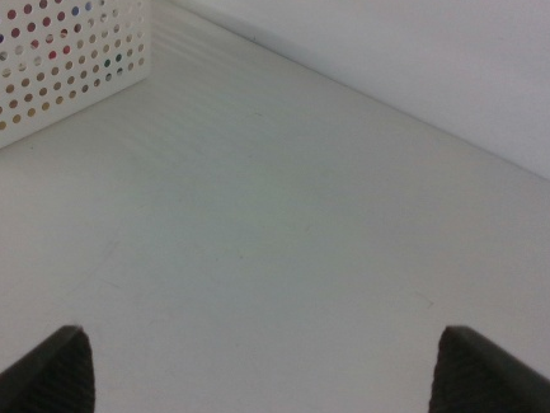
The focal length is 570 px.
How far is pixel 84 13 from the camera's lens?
1.720ft

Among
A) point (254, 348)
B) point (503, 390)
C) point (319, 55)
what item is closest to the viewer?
point (503, 390)

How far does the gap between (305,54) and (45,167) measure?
0.329 meters

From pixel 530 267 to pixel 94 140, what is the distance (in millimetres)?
398

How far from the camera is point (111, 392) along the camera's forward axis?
0.349 m

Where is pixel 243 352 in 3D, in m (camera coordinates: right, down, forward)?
(-0.021, 0.098, 0.382)

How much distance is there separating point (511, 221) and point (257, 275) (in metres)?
0.228

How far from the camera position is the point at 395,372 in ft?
1.255

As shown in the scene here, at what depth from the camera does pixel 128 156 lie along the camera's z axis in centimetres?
53.2

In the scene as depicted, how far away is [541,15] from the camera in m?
0.493

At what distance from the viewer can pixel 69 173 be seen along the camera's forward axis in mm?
506

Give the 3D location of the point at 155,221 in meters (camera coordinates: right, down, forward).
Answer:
(-0.099, 0.013, 0.469)

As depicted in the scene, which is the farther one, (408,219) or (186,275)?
(408,219)

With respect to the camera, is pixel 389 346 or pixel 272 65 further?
pixel 272 65

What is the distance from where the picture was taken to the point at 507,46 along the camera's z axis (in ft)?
1.716

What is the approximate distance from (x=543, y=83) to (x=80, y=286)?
42.1 cm

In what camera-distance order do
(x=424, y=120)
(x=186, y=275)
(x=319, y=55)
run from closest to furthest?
(x=186, y=275) < (x=424, y=120) < (x=319, y=55)

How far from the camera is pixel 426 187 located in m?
0.533

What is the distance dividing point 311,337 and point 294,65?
39.4cm

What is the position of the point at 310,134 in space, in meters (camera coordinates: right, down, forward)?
(0.036, -0.073, 0.586)

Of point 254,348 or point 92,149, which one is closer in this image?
point 254,348

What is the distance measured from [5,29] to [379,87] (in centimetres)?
37.5

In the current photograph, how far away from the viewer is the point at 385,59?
0.610 metres
